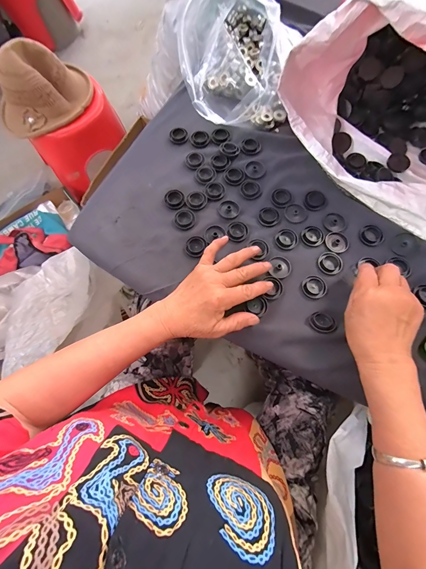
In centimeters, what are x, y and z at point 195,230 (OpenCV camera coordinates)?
(-2.7, -8.2, 42.2)

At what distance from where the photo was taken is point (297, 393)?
0.424 m

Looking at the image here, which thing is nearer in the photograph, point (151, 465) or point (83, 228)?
point (151, 465)

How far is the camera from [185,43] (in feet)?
1.405

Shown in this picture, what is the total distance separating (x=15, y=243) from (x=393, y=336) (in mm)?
955

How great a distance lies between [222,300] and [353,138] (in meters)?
0.366

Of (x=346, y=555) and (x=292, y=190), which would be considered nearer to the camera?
(x=346, y=555)

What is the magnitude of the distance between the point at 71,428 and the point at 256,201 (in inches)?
15.21

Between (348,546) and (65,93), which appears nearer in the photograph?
(348,546)

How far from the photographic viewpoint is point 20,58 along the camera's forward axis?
70.4cm

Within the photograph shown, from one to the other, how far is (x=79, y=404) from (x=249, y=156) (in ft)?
1.475

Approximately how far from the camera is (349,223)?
42.6 centimetres

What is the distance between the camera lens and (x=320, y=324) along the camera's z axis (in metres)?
0.368

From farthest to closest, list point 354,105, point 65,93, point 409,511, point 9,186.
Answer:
point 9,186 > point 65,93 > point 354,105 > point 409,511

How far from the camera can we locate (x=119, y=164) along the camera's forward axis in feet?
1.545

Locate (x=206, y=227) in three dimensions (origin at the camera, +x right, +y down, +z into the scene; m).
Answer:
(-0.010, -0.088, 0.423)

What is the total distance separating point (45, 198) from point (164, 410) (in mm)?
847

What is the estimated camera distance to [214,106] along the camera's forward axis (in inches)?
20.29

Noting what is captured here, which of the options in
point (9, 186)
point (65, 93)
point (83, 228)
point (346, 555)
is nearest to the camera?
point (346, 555)

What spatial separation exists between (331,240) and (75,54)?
1.583 m

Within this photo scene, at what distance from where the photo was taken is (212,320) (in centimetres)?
34.1

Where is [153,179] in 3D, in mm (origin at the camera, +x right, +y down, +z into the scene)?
(-98, -175, 460)

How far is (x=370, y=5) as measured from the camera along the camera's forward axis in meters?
0.300
